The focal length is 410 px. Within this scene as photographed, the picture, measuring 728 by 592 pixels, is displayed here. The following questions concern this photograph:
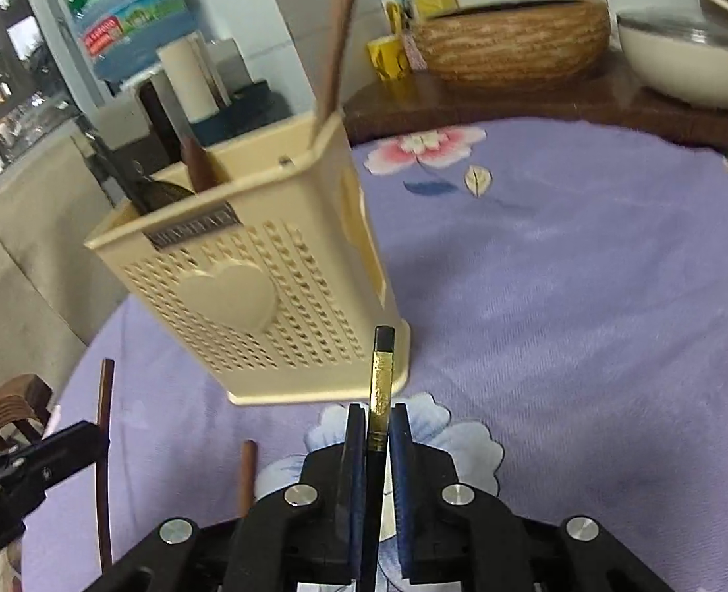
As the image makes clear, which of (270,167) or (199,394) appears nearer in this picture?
(270,167)

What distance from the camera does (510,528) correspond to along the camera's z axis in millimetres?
63

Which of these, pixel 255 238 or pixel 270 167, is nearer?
pixel 255 238

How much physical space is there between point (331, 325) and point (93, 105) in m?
1.068

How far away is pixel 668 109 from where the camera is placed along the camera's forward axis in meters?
0.410

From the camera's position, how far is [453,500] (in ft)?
0.244

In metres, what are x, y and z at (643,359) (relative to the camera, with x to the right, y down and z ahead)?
(0.156, 0.034, 0.186)

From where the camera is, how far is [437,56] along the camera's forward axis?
0.604 metres

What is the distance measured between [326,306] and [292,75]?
0.764 meters

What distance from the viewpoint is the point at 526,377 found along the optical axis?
21.4cm

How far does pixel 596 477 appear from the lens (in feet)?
0.514

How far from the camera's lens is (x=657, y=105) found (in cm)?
42.7

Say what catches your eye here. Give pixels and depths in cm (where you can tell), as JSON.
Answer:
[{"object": "gold band", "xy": [379, 374]}, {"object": "woven basket", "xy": [513, 41], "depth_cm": 49.4}, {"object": "white pan", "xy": [697, 64]}]

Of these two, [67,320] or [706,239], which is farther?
[67,320]

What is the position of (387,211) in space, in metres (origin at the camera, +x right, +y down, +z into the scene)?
(0.023, -0.084, 0.397)

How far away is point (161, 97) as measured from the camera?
0.647 meters

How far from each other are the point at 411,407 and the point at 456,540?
163 millimetres

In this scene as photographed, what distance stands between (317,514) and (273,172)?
0.384 feet
